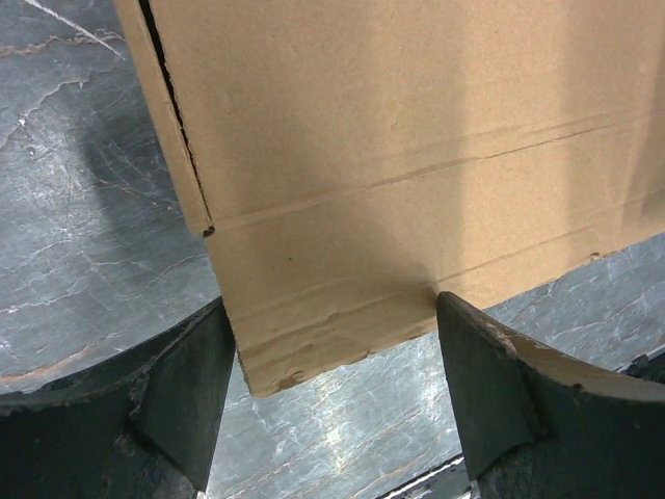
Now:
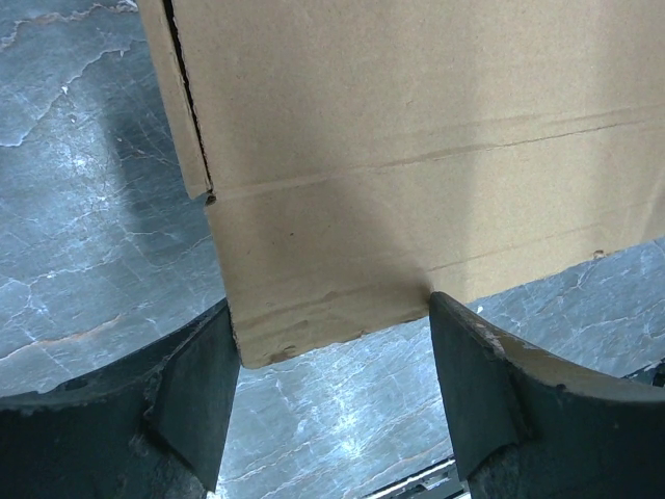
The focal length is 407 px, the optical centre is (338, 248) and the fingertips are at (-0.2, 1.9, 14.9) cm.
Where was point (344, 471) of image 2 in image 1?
[325, 490]
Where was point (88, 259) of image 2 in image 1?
[52, 291]
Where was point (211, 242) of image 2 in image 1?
[182, 269]
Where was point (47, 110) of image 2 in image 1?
[4, 143]
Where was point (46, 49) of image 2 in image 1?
[1, 82]
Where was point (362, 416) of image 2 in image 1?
[341, 434]
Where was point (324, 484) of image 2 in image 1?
out of view
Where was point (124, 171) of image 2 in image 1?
[87, 201]
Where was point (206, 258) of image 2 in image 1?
[176, 285]
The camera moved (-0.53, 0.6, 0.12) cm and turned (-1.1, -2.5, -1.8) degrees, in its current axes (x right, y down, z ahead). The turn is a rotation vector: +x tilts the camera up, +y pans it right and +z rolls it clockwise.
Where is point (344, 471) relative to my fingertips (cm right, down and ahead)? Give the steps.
Match in image 1: (325, 490)
Lens distortion: small
Without the rotation = (325, 490) rotated by (1.1, 2.5, 1.8) degrees = (335, 479)
Shift in x = 335 - 344 = -9 px, too small to triangulate
Depth ≈ 25.9 cm
Right of the camera = (x - centre x) · depth / focal length = (344 - 338) · 25.9 / 407 = 0.4 cm
Down from the camera = (y - centre y) · depth / focal length = (471 - 248) · 25.9 / 407 = 14.2 cm
Offset = (right, down, depth) - fingertips = (0.4, 14.2, 25.9) - (-0.2, 1.9, 14.9) = (0.6, 12.3, 11.0) cm
Would closing now pinch that exact spot? no
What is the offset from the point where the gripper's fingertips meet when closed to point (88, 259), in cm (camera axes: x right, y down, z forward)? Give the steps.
Match in image 1: (52, 291)
Lens distortion: small
Without the rotation = (52, 291) rotated by (1.1, 2.5, 1.8) degrees = (77, 274)
Shift in y = 274 - 259 = 15 px
Pixels from centre = 274 - 248 = 26 px
Depth = (focal length · move down - pixels from centre · move ahead) / shift = (407 · 0.6 - 26 · 0.12) / 15 = (244.2 - 3.12) / 15 = 241.08 / 15 = 16.1 cm
Right of the camera = (x - centre x) · depth / focal length = (88 - 338) · 16.1 / 407 = -9.9 cm
Down from the camera = (y - centre y) · depth / focal length = (259 - 248) · 16.1 / 407 = 0.4 cm
Offset = (right, down, depth) - fingertips = (-9.9, 0.4, 16.1) - (-0.2, 1.9, 14.9) = (-9.7, -1.5, 1.2) cm
Would closing now pinch that exact spot? no
